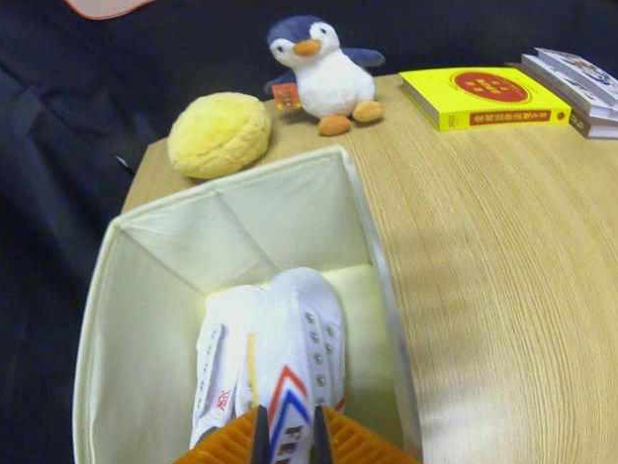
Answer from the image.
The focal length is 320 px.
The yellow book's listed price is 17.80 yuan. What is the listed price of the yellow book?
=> The yellow book is listed at 17.80 yuan.
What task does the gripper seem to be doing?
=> Moving shoes into or out of a bin
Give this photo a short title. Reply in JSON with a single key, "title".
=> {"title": "Gripper Over an Open Bin on a Wooden Table"}
Check the photo: how much farther is the yellow plush ball near (219, 135) than the cream fabric storage box near (155, 238) in centimeters? Number only.
=> 15.9
In this picture, how far from the camera is the yellow book near (484, 96) in centimeters? Number only.
=> 41.8
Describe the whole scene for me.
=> An orange gripper reaches into an open cream bin holding white shoes, one of which has red and blue stripes. Behind the bin on a wood-grain table are a yellow plush item, a penguin toy, a bright yellow book and some other books. The background is dark cloth or a similar dark surface.
what depth is point (148, 256) at
Use centimeters. Number only.
=> 26.2
